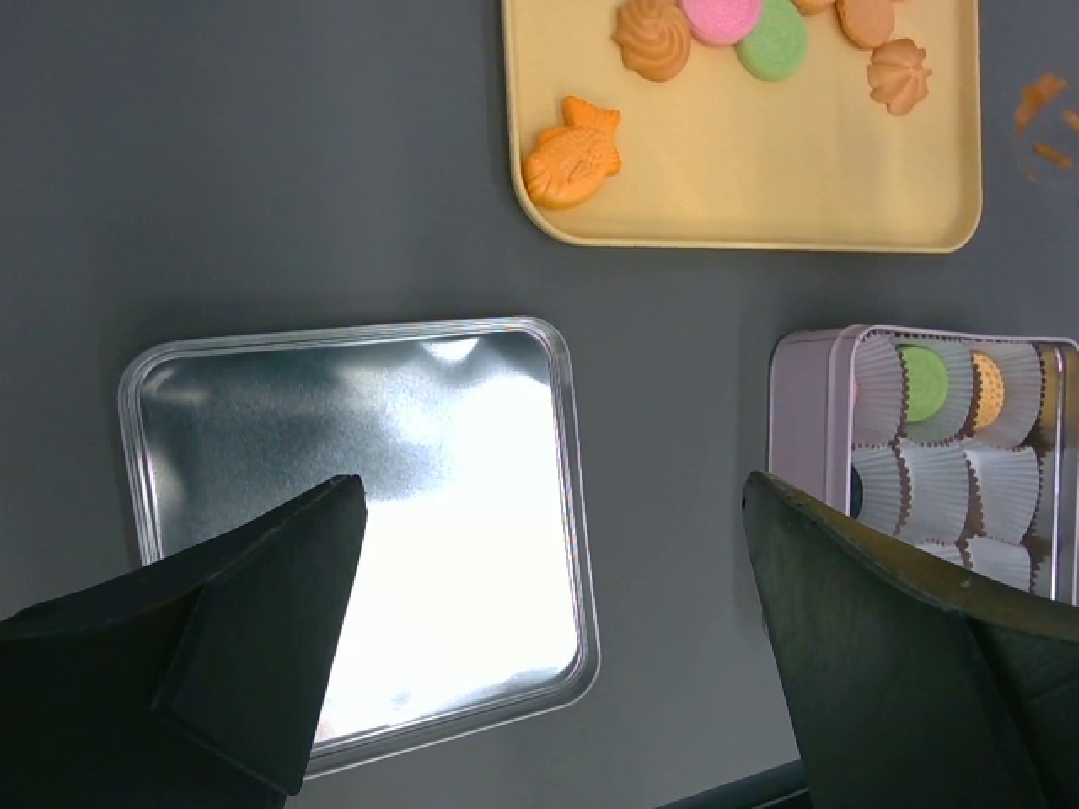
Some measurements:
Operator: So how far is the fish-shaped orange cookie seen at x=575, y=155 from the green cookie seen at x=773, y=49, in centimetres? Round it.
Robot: 14cm
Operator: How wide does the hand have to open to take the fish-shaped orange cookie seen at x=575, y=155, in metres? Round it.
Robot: 0.04m
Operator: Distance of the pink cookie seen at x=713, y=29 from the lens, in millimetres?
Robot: 331mm
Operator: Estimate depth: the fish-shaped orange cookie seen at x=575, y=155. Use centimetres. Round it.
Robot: 30cm
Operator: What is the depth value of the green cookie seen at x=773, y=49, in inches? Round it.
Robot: 14in
